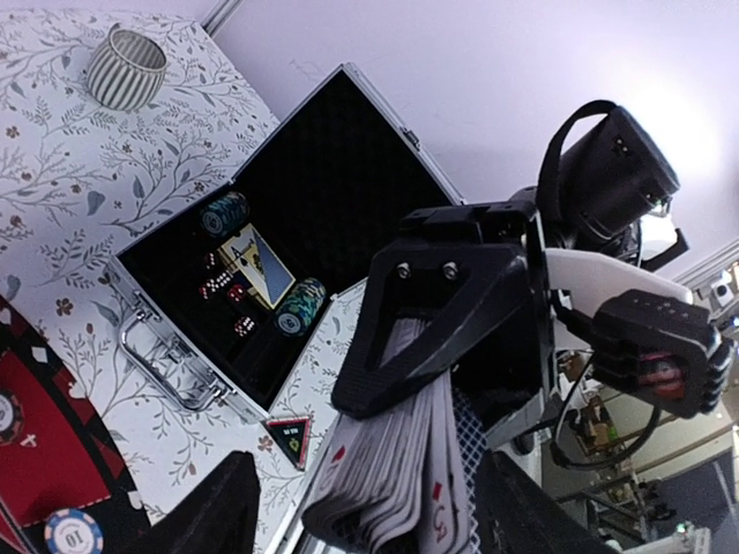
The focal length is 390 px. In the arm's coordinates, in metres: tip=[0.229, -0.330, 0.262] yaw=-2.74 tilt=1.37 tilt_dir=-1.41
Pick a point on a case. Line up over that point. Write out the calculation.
Case: pixel (329, 185)
Spot straight below the gripper: (367, 471)
Gap right in the image: about 0.065 m (measured parallel to the ground, though from here the point appears left of the landing spot)
Gap up in the image: about 0.349 m
Image right, in the arm's axes = (cos(yaw), sin(yaw)) = (cos(-2.74), sin(-2.74)) = (-0.920, -0.391)
Image up, in the arm's axes = (-sin(yaw), cos(yaw)) = (0.391, -0.920)
Move = gap right * image right + gap up * image up = 0.065 * (-0.920, -0.391) + 0.349 * (0.391, -0.920) = (0.077, -0.346) m
Goal = tip + move = (0.229, -0.330) + (0.077, -0.346) = (0.306, -0.676) m
Length of the move = sqrt(0.077^2 + (-0.346)^2) = 0.354 m
Lined up already (within 0.02 m)? 0.354 >= 0.02, so no
